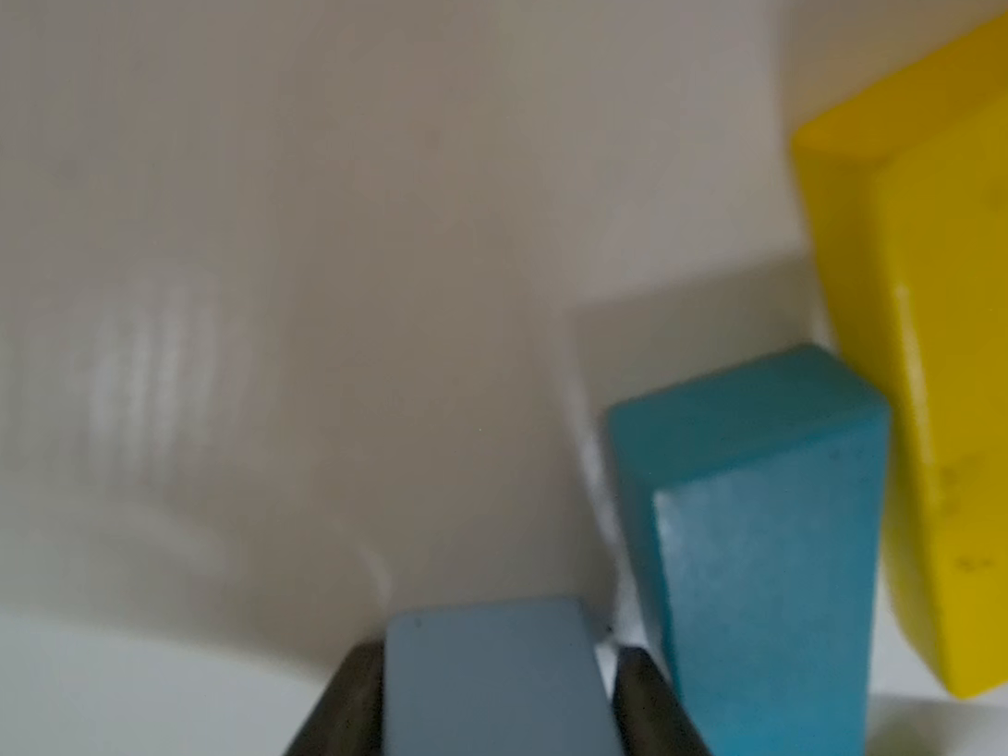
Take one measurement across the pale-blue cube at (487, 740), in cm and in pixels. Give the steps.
Physical size ≈ 2.9 cm
Edges: (382, 740), (621, 740)
Apparent size = 621 − 382 = 239 px
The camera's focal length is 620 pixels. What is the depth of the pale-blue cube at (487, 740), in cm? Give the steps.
Distance from the camera = focal length × physical size ÷ apparent size = 620 × 2.9 ÷ 239 = 7.5 cm
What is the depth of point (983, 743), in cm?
13.5
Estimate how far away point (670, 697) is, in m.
0.081
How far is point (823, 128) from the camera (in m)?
0.065
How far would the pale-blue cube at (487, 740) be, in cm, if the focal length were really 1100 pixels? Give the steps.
Distance from the camera = focal length × physical size ÷ apparent size = 1100 × 2.9 ÷ 239 = 13.3 cm
